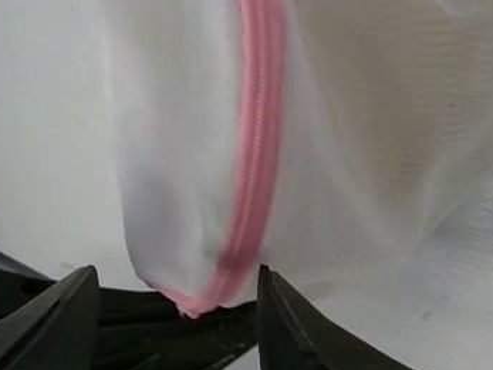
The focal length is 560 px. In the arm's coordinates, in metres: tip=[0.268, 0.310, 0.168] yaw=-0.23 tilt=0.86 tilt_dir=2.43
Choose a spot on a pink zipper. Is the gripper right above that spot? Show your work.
Pink zipper: at (262, 3)
Going straight down, the gripper lands at: (210, 263)
Gap right in the image ~ 0.006 m
Gap up in the image ~ 0.068 m
Image right, in the arm's axes = (cos(yaw), sin(yaw)) = (cos(-0.23), sin(-0.23)) = (0.974, -0.228)
Image up, in the arm's axes = (-sin(yaw), cos(yaw)) = (0.228, 0.974)
Move = gap right * image right + gap up * image up = 0.006 * (0.974, -0.228) + 0.068 * (0.228, 0.974) = (0.021, 0.065) m
Goal = tip + move = (0.268, 0.310) + (0.021, 0.065) = (0.289, 0.375) m
Distance to move = sqrt(0.021**2 + 0.065**2) = 0.068 m
Lined up (within 0.02 m)? 0.068 >= 0.02, so no
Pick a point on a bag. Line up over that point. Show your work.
Bag: at (337, 46)
Going straight down, the gripper lands at: (210, 263)
Gap right in the image ~ 0.006 m
Gap up in the image ~ 0.054 m
Image right, in the arm's axes = (cos(yaw), sin(yaw)) = (cos(-0.23), sin(-0.23)) = (0.974, -0.228)
Image up, in the arm's axes = (-sin(yaw), cos(yaw)) = (0.228, 0.974)
Move = gap right * image right + gap up * image up = 0.006 * (0.974, -0.228) + 0.054 * (0.228, 0.974) = (0.018, 0.051) m
Goal = tip + move = (0.268, 0.310) + (0.018, 0.051) = (0.286, 0.361) m
Distance to move = sqrt(0.018**2 + 0.051**2) = 0.054 m
Lined up to begin with (within 0.02 m)? 0.054 >= 0.02, so no
